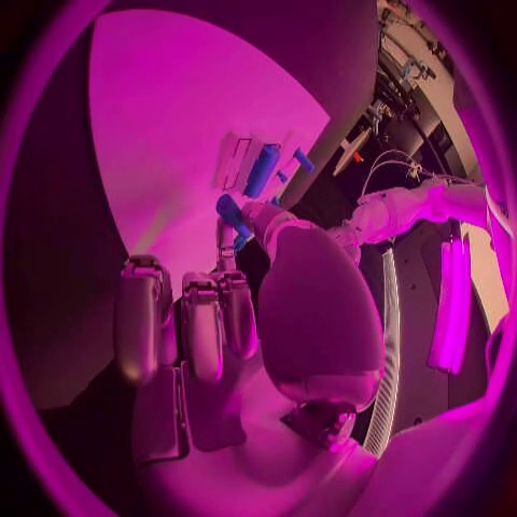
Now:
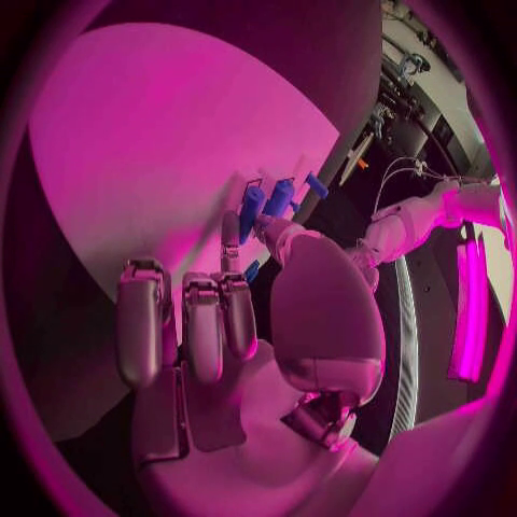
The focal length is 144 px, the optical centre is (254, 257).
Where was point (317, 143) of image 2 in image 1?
[306, 122]
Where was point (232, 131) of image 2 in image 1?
[230, 98]
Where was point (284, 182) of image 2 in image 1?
[271, 147]
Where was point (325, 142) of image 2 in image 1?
[315, 123]
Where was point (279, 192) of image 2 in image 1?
[266, 154]
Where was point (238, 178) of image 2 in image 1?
[232, 137]
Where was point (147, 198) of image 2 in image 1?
[161, 137]
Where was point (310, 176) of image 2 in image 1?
[299, 151]
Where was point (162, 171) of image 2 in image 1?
[176, 118]
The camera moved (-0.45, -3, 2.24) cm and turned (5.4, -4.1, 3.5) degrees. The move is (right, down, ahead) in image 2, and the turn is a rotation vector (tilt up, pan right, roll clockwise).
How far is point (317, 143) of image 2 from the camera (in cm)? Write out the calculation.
Match in image 1: (306, 122)
Lens distortion: too large to triangulate
Depth: about 18.1 cm
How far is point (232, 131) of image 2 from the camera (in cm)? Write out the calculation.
Match in image 1: (230, 98)
Lens distortion: too large to triangulate
Depth: about 7.7 cm
